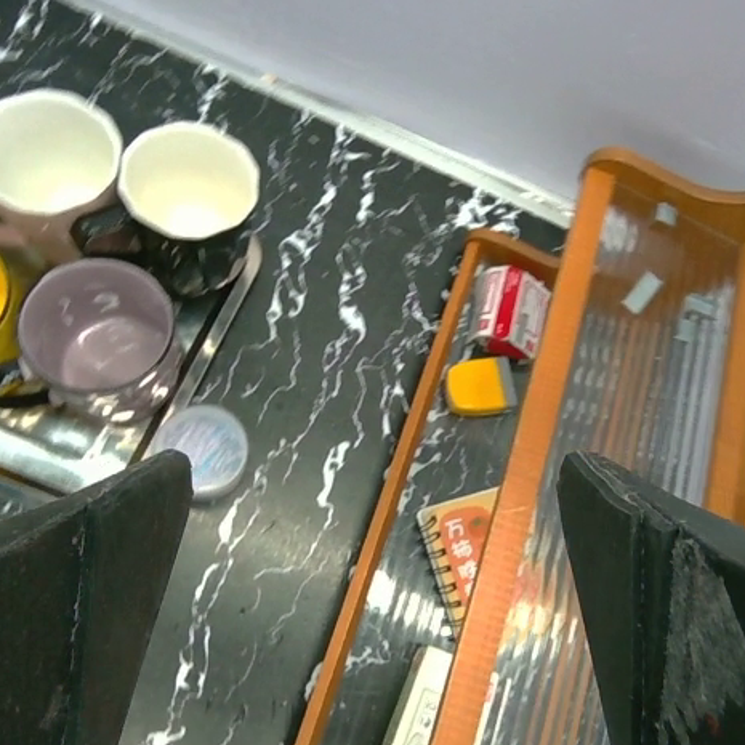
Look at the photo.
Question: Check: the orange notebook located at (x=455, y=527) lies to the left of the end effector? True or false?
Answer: false

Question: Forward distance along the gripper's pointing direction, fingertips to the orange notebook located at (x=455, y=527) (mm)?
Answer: around 138 mm

